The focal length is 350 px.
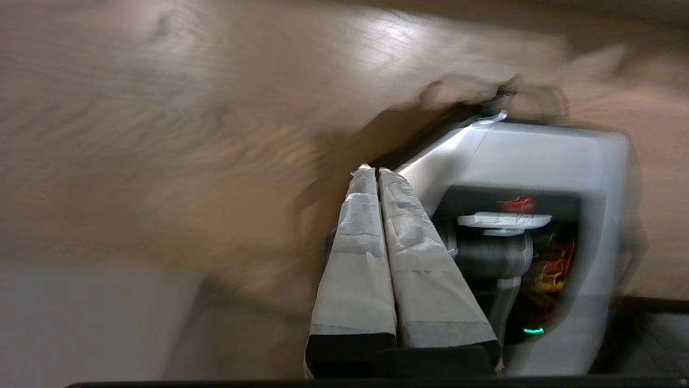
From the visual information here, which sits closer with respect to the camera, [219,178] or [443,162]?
[443,162]

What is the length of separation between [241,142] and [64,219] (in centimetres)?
43.0

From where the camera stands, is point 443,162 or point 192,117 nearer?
point 443,162

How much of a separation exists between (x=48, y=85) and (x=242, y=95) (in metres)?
0.35

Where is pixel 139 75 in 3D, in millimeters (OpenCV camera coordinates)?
(-385, -232, 649)

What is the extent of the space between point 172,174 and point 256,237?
22.4cm

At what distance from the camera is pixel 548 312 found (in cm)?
67.9

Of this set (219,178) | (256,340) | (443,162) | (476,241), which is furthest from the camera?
(256,340)

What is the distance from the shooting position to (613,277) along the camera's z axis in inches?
24.95

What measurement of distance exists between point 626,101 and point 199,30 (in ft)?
2.93

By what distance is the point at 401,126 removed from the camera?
0.73 metres

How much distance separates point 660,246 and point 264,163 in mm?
1071

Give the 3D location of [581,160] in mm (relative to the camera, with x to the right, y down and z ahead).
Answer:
(358, -59, 526)

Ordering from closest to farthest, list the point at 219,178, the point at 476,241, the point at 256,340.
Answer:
the point at 476,241 < the point at 219,178 < the point at 256,340

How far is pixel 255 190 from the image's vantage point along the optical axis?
761 millimetres

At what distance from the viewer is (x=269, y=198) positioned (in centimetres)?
77.1

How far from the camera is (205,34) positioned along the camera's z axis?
0.63 m

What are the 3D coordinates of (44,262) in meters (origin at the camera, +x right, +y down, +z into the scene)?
(-0.687, 0.143, 0.794)

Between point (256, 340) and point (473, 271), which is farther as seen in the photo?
point (256, 340)

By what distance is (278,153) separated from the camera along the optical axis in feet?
2.40

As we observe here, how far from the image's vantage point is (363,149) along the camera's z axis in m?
0.74

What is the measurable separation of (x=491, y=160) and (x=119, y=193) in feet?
2.41

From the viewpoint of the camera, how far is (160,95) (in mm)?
666
